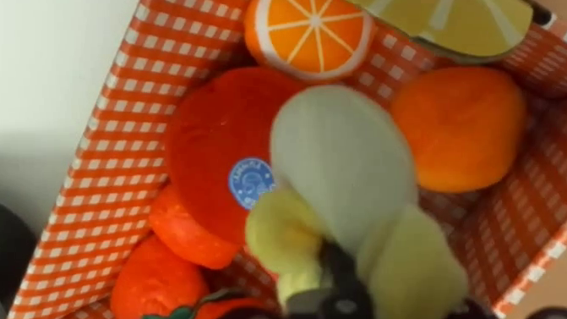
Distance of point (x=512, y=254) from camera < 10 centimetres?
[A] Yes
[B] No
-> B
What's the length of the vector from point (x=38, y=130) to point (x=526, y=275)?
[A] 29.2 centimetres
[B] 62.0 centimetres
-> A
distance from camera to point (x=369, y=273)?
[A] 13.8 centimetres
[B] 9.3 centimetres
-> A
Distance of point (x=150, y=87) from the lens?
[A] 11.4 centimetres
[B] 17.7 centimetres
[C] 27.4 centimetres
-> C
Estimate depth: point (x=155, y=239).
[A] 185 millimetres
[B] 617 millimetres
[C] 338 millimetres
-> C
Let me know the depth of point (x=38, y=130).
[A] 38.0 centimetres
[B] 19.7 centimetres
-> A
